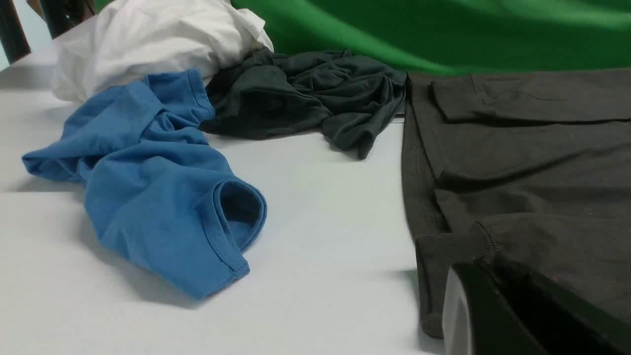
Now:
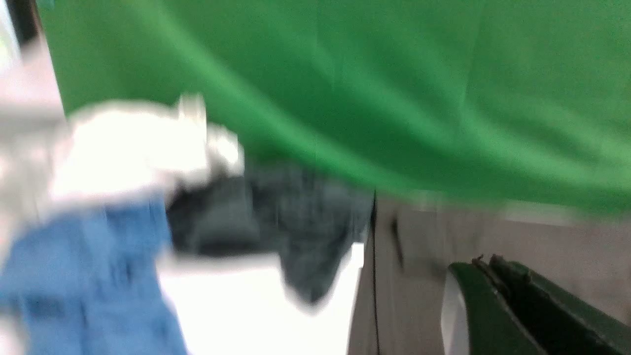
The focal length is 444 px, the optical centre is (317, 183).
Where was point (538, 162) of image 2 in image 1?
[567, 11]
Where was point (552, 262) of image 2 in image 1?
[604, 100]
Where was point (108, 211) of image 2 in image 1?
[150, 76]
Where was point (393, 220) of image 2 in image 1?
[429, 93]
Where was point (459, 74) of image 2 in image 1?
out of view
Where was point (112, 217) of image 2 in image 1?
[154, 83]
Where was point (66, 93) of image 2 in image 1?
hidden
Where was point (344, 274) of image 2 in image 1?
[386, 131]
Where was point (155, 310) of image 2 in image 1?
[203, 149]
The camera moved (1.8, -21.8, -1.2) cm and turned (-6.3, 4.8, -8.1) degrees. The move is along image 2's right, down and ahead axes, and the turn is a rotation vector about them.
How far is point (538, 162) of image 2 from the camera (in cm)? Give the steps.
Same point in image 1: (567, 11)
Lens distortion: small
With the camera's turn undone = (567, 11) rotated by (6.3, -4.8, 8.1) degrees = (555, -3)
Shift in y = -3 − 162 = -165 px
Pixels from centre = -3 − 183 = -186 px
Depth = (focal length × move down − pixels from centre × move ahead) ÷ shift = (444 × (-21.8) − (-186) × (-1.2)) ÷ (-165) = (-9679.2 − 223.2) ÷ (-165) = -9902.4 ÷ (-165) = 60.0 cm
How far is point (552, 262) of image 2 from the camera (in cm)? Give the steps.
Same point in image 1: (604, 100)
Lens distortion: small
With the camera's turn undone = (604, 100) rotated by (6.3, -4.8, 8.1) degrees = (571, 92)
Shift in y = 92 − 262 = -170 px
Pixels from centre = 92 − 183 = -91 px
Depth = (focal length × move down − pixels from centre × move ahead) ÷ shift = (444 × (-21.8) − (-91) × (-1.2)) ÷ (-170) = (-9679.2 − 109.2) ÷ (-170) = -9788.4 ÷ (-170) = 57.6 cm
